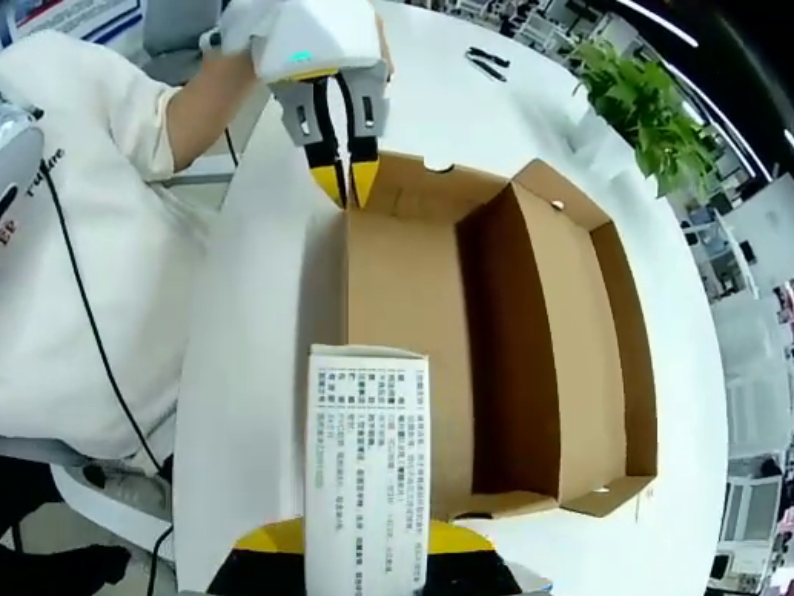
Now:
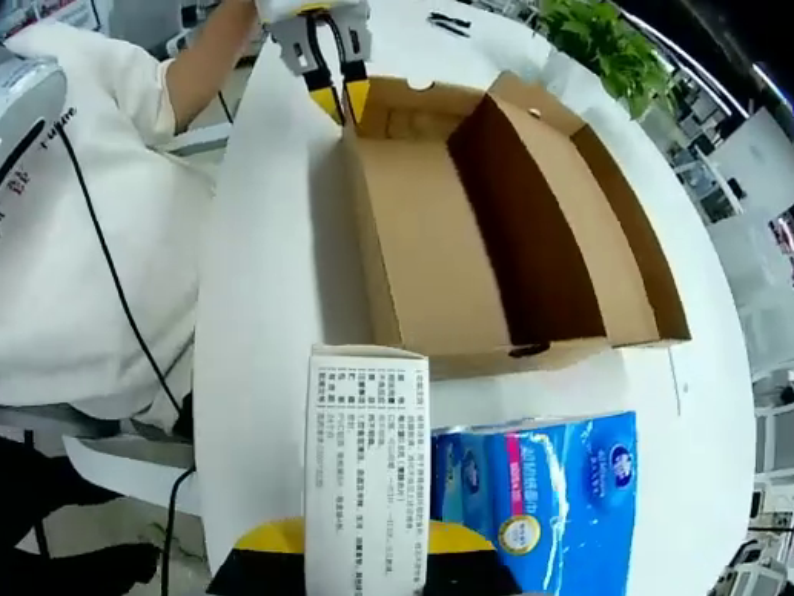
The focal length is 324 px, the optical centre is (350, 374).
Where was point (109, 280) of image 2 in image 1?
[97, 351]
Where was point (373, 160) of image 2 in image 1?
[371, 247]
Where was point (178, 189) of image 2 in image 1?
[170, 246]
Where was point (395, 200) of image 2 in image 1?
[387, 298]
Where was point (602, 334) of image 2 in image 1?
[554, 493]
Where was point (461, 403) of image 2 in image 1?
hidden
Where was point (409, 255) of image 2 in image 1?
hidden
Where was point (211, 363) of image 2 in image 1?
[191, 454]
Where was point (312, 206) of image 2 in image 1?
[301, 297]
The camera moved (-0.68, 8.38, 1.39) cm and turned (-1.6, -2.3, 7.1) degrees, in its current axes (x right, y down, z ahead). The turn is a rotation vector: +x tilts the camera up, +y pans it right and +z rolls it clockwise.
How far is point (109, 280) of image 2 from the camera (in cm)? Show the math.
Match in image 1: (97, 351)
Lens distortion: too large to triangulate
Depth by eye ≈ 21.9 cm
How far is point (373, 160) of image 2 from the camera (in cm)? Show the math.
Match in image 1: (371, 247)
Lens distortion: too large to triangulate
Depth by eye ≈ 28.8 cm
